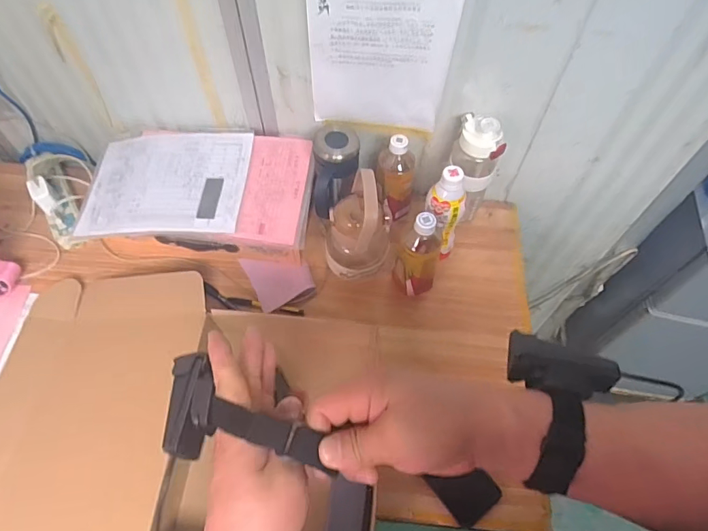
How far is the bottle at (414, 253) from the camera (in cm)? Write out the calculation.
Endpoints: (429, 211), (409, 295)
Physical size ≈ 14.4 cm
Size in pixels = √((429 - 409)² + (295 - 211)²) = 86 px
Focal length ≈ 460 px
Distance = focal length · physical size / size in pixels = 460 · 14.4 / 86 = 77.0 cm
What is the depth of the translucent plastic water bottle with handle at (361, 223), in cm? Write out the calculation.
Endpoints: (359, 168), (359, 278)
Physical size ≈ 18.1 cm
Size in pixels = 278 - 168 = 110 px
Distance = focal length · physical size / size in pixels = 460 · 18.1 / 110 = 75.7 cm
